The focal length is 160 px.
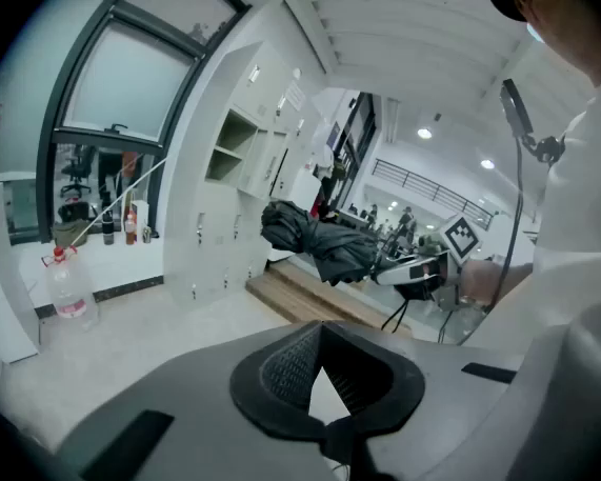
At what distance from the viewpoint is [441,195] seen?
4803 mm

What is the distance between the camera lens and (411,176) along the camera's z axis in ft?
17.40

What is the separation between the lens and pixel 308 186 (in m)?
1.72

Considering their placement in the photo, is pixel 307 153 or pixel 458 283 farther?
pixel 307 153

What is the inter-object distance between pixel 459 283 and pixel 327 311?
149.3 cm

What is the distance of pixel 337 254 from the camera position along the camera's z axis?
0.813ft

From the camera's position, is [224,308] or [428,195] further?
[428,195]

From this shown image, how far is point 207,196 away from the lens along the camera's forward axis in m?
0.86

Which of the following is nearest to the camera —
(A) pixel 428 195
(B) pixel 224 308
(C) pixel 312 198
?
(B) pixel 224 308

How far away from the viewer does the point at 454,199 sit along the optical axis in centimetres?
454.7

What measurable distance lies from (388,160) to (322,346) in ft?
23.93

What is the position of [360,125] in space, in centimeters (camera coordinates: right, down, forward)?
(181.8, -366.2, 418.3)

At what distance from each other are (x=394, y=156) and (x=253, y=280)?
22.573 ft

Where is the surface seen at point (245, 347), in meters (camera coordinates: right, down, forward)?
(-0.029, 0.054, 0.071)

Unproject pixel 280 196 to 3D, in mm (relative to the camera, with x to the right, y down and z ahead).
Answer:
(-182, -396, 1399)

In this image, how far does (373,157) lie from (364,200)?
178.9 centimetres

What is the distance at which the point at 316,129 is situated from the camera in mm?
1366

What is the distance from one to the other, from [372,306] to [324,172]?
1936mm

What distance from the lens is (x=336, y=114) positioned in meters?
2.24

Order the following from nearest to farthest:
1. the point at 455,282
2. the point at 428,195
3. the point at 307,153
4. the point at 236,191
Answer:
the point at 455,282
the point at 236,191
the point at 307,153
the point at 428,195

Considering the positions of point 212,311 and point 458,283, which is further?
point 212,311

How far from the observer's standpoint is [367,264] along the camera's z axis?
247mm

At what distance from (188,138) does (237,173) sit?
0.40m
